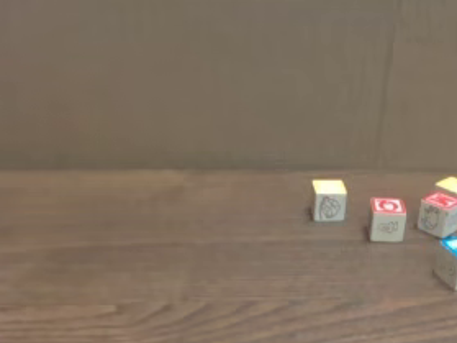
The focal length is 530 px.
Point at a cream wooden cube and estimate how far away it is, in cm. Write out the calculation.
Pixel: (389, 207)
Endpoints: (386, 240), (389, 199)
Size in pixels = sqrt((389 - 386)^2 + (240 - 199)^2) = 41 px
True size ≈ 3.7 cm
Distance = focal length * true size / size in pixels = 530 * 3.7 / 41 = 47.8 cm
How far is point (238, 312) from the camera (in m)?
0.389
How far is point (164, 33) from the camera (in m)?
0.546
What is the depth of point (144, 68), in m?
0.563
